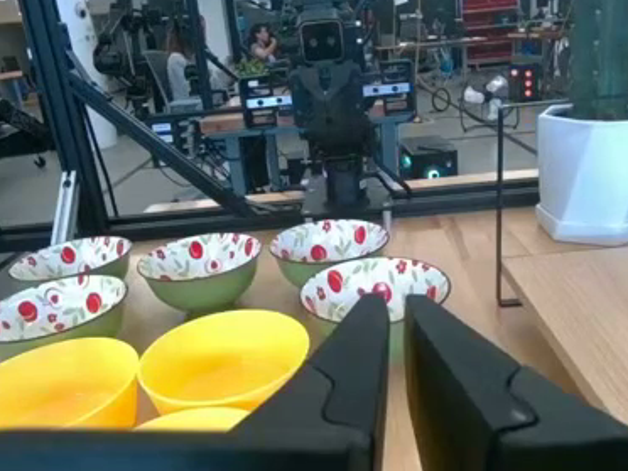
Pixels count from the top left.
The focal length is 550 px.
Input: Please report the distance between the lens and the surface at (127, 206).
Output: 0.972 meters
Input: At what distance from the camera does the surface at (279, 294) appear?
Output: 0.615 meters
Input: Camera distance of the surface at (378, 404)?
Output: 0.065 meters
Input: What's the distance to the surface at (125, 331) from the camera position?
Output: 0.571 meters
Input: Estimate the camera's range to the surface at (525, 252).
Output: 0.630 meters
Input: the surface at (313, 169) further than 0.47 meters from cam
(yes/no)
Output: yes
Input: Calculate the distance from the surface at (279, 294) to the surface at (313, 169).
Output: 0.227 meters
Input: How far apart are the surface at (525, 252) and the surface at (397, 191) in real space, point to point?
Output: 0.254 meters
